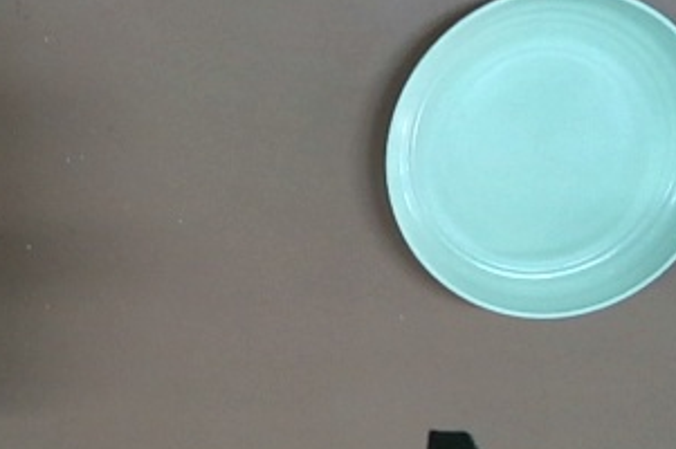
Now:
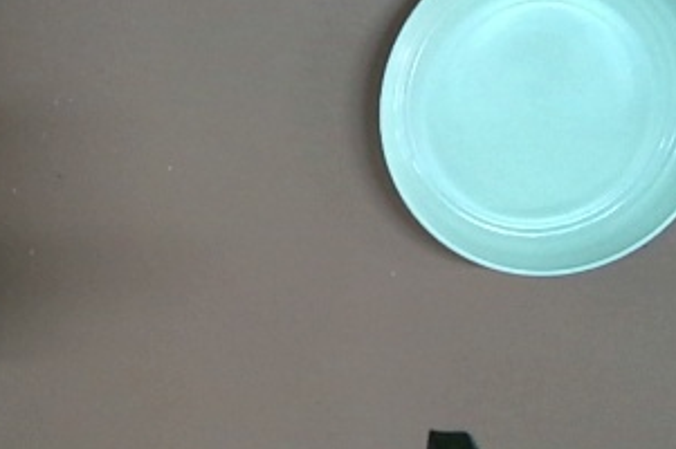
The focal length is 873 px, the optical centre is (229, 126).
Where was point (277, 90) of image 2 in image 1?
[284, 144]
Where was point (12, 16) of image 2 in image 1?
[22, 78]
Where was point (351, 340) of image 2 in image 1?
[362, 383]
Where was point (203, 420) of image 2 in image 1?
out of view
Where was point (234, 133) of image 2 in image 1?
[243, 186]
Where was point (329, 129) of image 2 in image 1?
[336, 179]
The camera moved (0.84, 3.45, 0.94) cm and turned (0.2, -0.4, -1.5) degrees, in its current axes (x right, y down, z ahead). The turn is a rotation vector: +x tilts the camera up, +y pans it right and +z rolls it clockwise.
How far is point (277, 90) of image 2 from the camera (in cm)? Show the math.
Match in image 1: (284, 144)
Lens distortion: small
Corrected for the turn = (284, 144) rotated by (-0.2, 0.4, 1.5) degrees = (290, 149)
Disparity in y = 149 - 90 = 59 px
Pixels from centre = 149 - 126 = 23 px
Depth = (focal length · move down - pixels from centre · move ahead) / disparity = (873 · 3.45 - 23 · 0.94) / 59 = (3011.85 - 21.62) / 59 = 2990.23 / 59 = 50.7 cm
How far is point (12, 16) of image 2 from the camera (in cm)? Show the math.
Match in image 1: (22, 78)
Lens distortion: small
Corrected for the turn = (22, 78) rotated by (-0.2, 0.4, 1.5) degrees = (30, 76)
Disparity in y = 76 - 16 = 60 px
Pixels from centre = 76 - 126 = -50 px
Depth = (focal length · move down - pixels from centre · move ahead) / disparity = (873 · 3.45 - (-50) · 0.94) / 60 = (3011.85 - (-47)) / 60 = 3058.85 / 60 = 51.0 cm
